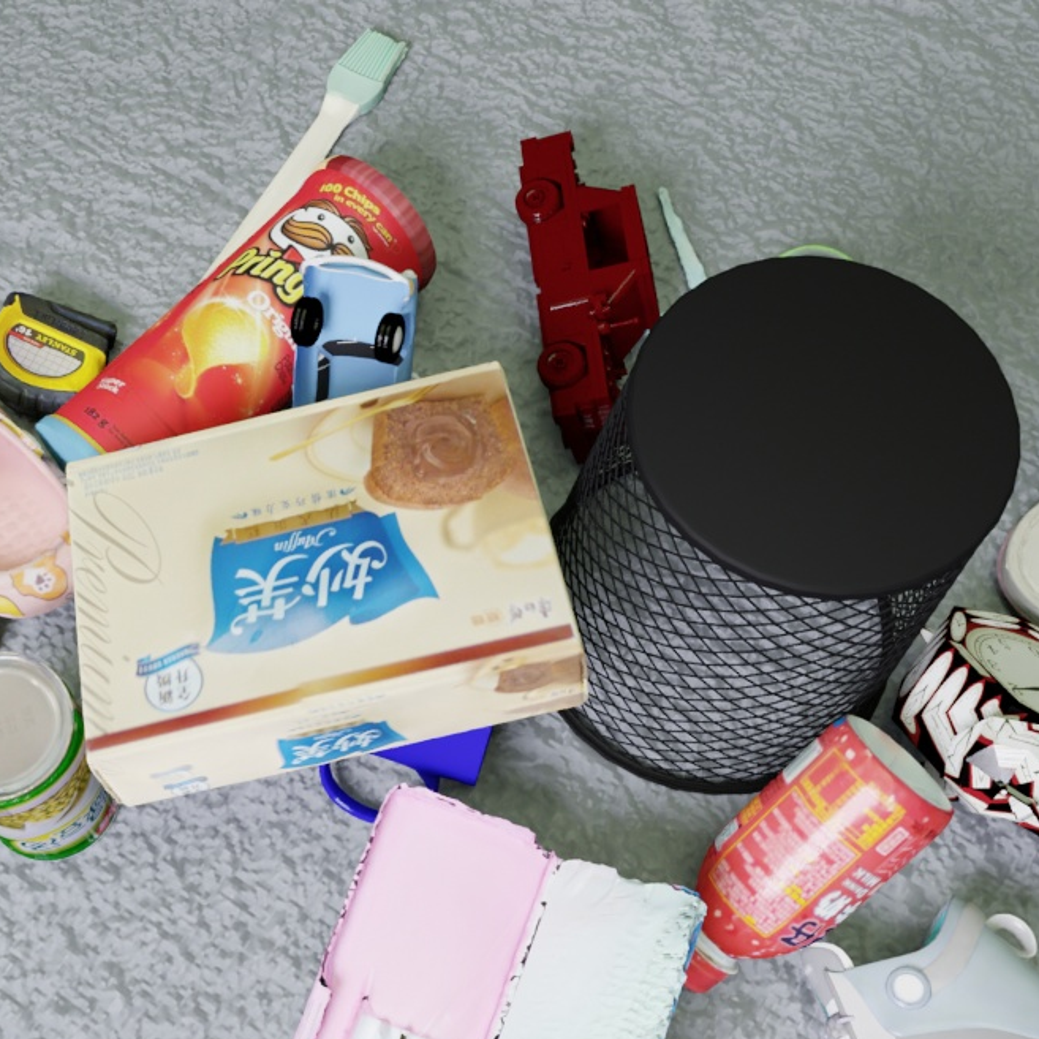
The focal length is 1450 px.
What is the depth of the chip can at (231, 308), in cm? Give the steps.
Edge pixels: (64, 462), (382, 174)
Physical size across the line of sight ≈ 22.3 cm
Size in pixels = √((382 - 64)² + (462 - 174)²) = 429 px
Depth = focal length · physical size / size in pixels = 1450 · 22.3 / 429 = 75.4 cm
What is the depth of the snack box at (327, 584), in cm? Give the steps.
Edge pixels: (77, 640), (551, 531)
Physical size across the line of sight ≈ 21.2 cm
Size in pixels = √((551 - 77)² + (640 - 531)²) = 486 px
Depth = focal length · physical size / size in pixels = 1450 · 21.2 / 486 = 63.3 cm
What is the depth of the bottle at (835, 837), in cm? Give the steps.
Edge pixels: (684, 987), (924, 766)
Physical size across the line of sight ≈ 14.2 cm
Size in pixels = √((924 - 684)² + (987 - 766)²) = 326 px
Depth = focal length · physical size / size in pixels = 1450 · 14.2 / 326 = 63.2 cm
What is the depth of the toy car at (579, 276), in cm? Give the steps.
Edge pixels: (543, 137), (583, 462)
Physical size across the line of sight ≈ 17.1 cm
Size in pixels = √((583 - 543)² + (462 - 137)²) = 327 px
Depth = focal length · physical size / size in pixels = 1450 · 17.1 / 327 = 75.8 cm
